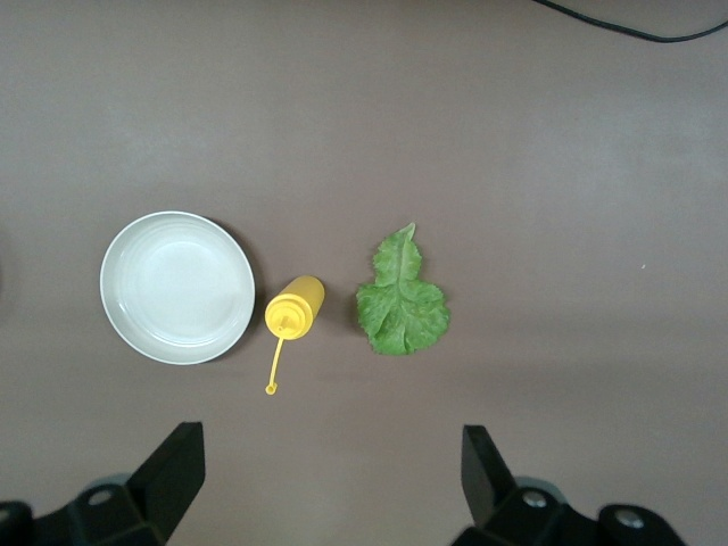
- To grasp the green lettuce leaf near x=403, y=302, what opening width is needed? No need to be exact.
- 95 mm
- How long is the green lettuce leaf near x=403, y=302? No need to be exact.
- 142 mm
